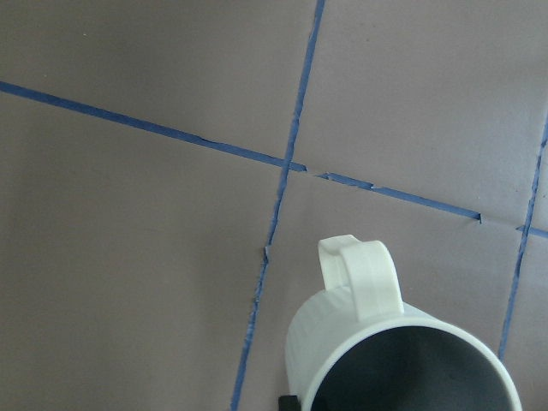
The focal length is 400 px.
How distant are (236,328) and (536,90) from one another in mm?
562

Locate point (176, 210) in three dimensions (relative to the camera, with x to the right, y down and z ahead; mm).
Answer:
(-114, 3, 463)

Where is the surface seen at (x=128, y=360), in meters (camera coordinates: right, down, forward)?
(-0.168, 0.175, 0.455)

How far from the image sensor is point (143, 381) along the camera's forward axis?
461 millimetres

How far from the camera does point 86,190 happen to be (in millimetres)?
437

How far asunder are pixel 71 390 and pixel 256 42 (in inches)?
17.80

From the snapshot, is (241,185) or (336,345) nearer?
(336,345)

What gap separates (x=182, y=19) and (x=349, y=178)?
10.95 inches

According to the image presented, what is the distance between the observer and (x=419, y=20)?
1.769 ft

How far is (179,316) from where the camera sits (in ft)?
1.540

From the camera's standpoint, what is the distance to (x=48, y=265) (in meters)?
0.429

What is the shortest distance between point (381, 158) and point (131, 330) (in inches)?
14.88

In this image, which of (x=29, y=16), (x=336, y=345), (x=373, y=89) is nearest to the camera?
(x=336, y=345)

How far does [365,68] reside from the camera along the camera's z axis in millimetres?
521

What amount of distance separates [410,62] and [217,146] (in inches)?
11.39

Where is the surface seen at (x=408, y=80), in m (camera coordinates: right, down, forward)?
(0.182, -0.173, 0.539)

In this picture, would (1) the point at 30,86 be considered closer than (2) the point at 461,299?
Yes

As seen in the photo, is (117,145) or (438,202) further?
(438,202)

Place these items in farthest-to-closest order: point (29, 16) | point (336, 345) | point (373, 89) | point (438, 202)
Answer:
point (438, 202)
point (373, 89)
point (29, 16)
point (336, 345)

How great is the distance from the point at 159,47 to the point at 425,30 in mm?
354

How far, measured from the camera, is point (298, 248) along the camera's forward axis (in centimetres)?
50.7

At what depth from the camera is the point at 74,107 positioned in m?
0.430

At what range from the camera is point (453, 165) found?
566mm
